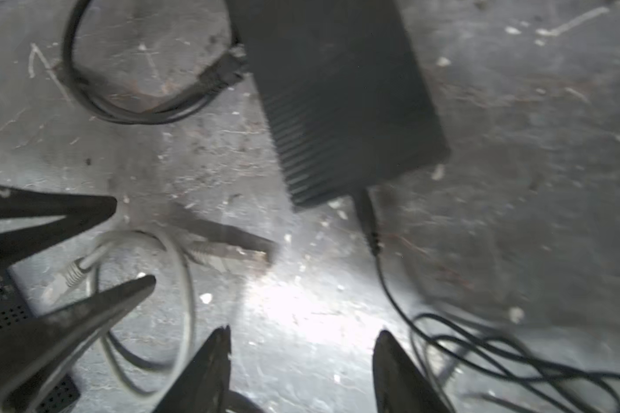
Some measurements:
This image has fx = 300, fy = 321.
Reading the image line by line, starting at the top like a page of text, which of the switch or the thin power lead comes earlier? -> The switch.
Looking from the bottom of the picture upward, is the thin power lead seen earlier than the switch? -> Yes.
